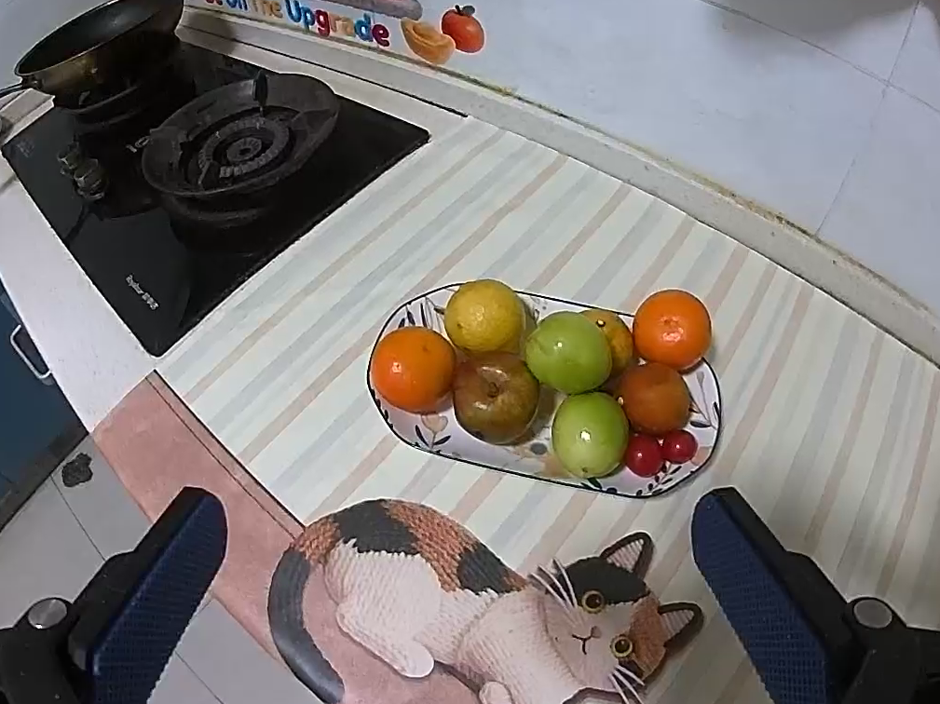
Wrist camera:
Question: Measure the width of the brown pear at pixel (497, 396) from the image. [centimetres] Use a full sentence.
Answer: From the image, the width of the brown pear at pixel (497, 396) is estimated at 6.0 centimetres.

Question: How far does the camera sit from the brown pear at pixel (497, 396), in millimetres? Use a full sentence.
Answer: From where the picture was taken, the brown pear at pixel (497, 396) is about 387 millimetres away.

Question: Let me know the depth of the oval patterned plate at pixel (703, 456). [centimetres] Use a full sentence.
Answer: In this image, the depth of the oval patterned plate at pixel (703, 456) is roughly 38.8 centimetres.

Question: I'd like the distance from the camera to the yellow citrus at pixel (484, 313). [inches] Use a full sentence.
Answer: From the viewpoint of this photo, the yellow citrus at pixel (484, 313) is 16.8 inches away.

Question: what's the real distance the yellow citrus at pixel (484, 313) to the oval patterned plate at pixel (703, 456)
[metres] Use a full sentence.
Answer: The 3D distance between the yellow citrus at pixel (484, 313) and the oval patterned plate at pixel (703, 456) comes to 0.197 metres.

